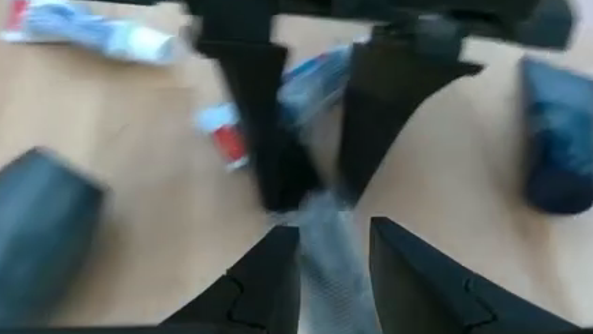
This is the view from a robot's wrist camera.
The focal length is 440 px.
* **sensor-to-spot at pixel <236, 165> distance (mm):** 200
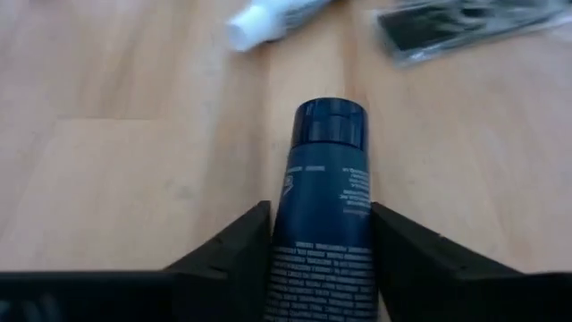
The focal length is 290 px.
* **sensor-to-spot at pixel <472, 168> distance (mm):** 124
